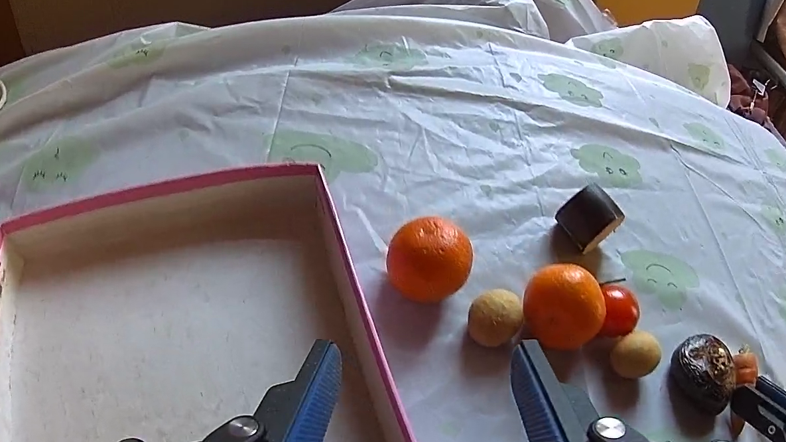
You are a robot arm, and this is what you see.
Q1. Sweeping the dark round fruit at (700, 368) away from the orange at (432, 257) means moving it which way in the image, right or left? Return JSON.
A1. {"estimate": "right"}

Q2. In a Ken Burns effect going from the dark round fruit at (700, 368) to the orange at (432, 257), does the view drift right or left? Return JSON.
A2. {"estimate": "left"}

